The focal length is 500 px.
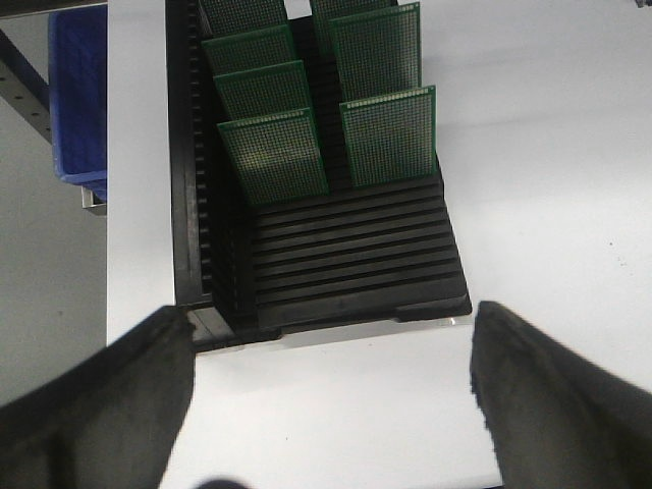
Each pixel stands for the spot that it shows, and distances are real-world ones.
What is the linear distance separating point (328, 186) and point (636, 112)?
263mm

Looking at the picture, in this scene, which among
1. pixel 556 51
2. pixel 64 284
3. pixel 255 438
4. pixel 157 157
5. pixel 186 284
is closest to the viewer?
pixel 186 284

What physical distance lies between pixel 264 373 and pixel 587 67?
0.363m

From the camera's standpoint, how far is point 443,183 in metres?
0.366

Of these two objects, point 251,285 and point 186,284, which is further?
point 251,285

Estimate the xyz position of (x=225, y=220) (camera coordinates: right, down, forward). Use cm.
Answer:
(-6.8, -0.1, 33.7)

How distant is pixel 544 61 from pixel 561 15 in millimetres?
54

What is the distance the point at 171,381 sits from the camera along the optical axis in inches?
4.01

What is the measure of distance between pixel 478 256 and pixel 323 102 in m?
0.166

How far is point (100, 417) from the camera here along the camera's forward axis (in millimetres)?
77

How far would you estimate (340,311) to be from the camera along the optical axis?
330 millimetres

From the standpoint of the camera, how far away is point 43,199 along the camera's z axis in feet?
3.977

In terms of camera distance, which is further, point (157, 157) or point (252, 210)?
point (157, 157)

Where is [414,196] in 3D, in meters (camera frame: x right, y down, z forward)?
(0.062, -0.018, 0.353)

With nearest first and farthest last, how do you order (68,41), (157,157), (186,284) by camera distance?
(186,284), (157,157), (68,41)

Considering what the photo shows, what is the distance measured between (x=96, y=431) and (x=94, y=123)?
1004 mm

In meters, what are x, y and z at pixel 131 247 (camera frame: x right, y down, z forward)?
(-0.147, 0.019, 0.379)

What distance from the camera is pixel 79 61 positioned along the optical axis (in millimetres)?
938

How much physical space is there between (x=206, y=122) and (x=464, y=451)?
0.879ft

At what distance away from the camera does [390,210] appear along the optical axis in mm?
352

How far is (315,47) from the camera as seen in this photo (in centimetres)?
40.5

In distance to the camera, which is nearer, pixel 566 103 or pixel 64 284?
pixel 566 103

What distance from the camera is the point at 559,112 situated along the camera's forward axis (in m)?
0.413
